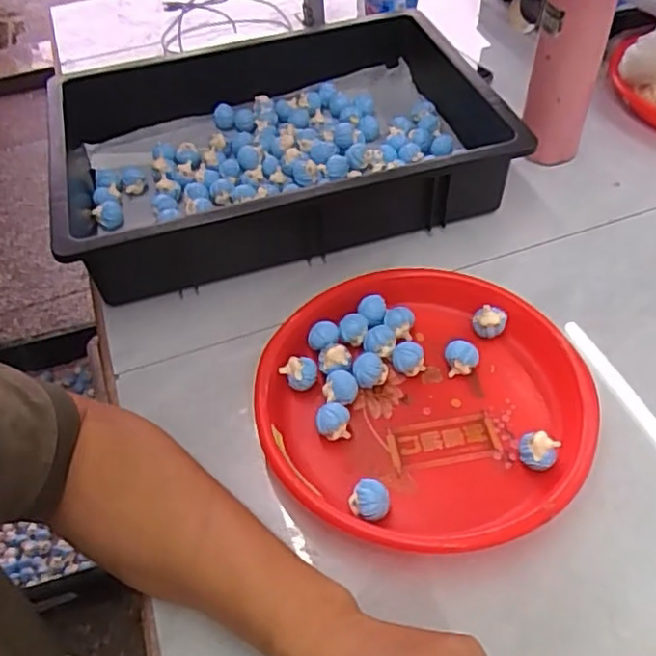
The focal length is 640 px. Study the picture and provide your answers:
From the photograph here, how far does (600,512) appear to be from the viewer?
1.489 feet

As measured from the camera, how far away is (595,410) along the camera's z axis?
0.473 meters

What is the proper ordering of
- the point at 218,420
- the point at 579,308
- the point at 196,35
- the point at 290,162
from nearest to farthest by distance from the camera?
the point at 218,420 → the point at 579,308 → the point at 290,162 → the point at 196,35

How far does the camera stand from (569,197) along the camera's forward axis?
670 millimetres

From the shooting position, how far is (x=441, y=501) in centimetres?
46.2

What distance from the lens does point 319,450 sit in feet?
1.627

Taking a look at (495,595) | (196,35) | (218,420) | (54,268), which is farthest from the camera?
(54,268)

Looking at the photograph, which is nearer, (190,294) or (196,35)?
(190,294)

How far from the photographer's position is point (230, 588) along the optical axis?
372 mm

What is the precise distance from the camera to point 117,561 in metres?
0.409

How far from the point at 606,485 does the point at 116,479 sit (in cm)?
34.1

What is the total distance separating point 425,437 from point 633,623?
0.181 meters

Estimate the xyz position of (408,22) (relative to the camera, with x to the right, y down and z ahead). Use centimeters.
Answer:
(9.6, -36.5, 75.0)

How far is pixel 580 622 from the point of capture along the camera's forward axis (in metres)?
0.413

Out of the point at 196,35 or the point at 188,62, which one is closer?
the point at 188,62

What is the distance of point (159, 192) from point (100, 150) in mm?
109

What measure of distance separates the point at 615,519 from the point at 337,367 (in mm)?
231

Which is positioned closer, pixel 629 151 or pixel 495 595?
pixel 495 595

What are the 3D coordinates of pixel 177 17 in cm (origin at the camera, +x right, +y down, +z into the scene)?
(-22.5, -46.4, 94.0)

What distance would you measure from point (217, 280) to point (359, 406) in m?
0.201

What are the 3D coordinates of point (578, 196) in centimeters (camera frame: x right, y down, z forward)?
(26.4, -14.0, 66.8)

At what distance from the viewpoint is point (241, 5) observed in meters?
0.978

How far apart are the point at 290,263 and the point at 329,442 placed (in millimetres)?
207
